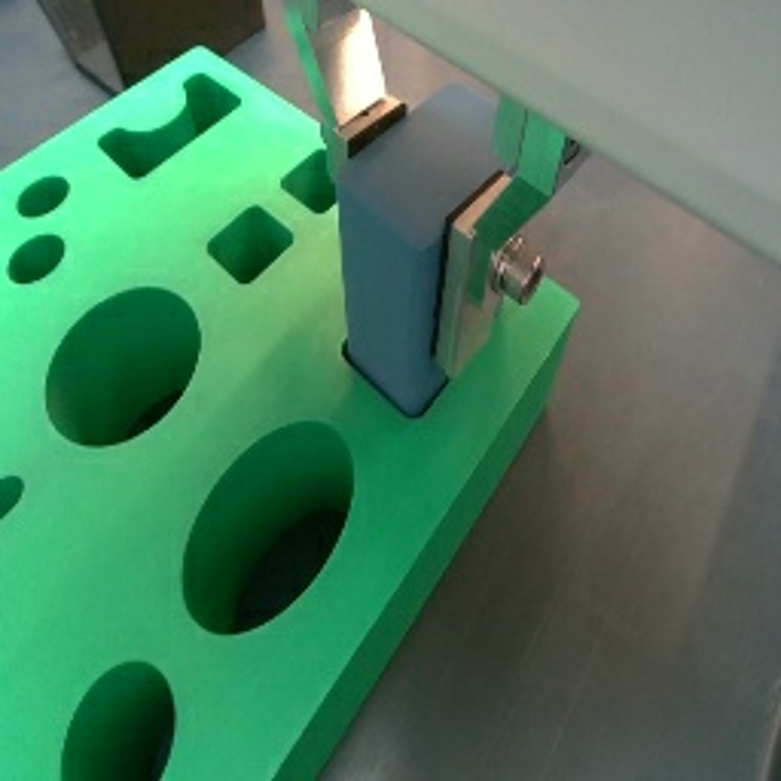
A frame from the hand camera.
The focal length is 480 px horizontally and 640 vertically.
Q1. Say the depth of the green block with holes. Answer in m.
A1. 0.150

